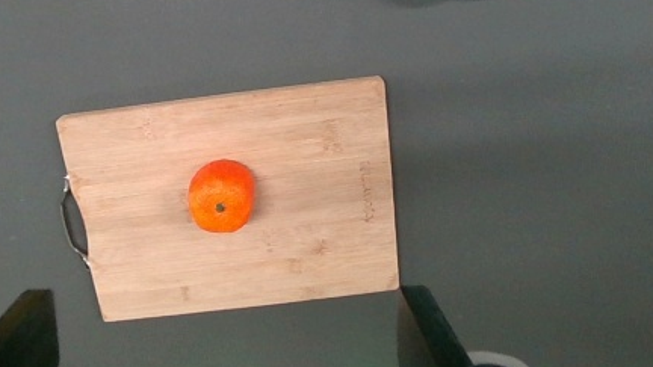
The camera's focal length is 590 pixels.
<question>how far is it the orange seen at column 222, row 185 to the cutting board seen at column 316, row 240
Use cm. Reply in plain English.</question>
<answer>That's roughly 13.7 cm.</answer>
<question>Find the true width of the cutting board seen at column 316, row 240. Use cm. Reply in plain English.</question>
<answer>Best guess: 32.4 cm.</answer>
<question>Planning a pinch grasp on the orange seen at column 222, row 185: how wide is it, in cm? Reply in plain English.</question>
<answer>About 6.2 cm, judging by the image.</answer>
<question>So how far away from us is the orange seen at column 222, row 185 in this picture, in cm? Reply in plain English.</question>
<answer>The camera is 55.1 cm from the orange seen at column 222, row 185.</answer>
